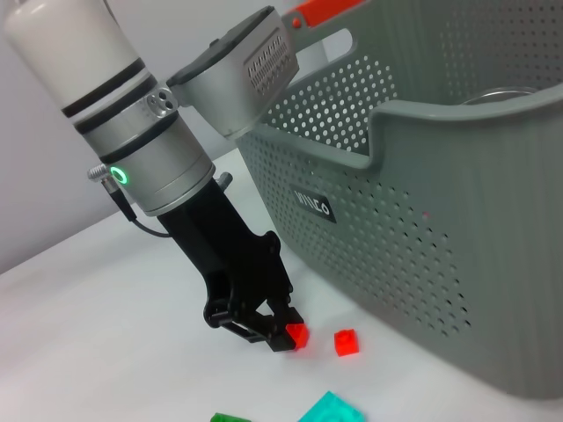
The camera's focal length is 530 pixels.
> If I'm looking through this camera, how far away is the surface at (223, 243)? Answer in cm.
34.6 centimetres.
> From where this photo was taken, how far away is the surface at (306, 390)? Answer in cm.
37.4 centimetres.
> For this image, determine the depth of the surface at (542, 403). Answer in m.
0.308 metres.
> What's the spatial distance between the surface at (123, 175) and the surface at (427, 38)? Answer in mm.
366 millimetres.
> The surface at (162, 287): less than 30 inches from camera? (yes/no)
Yes.
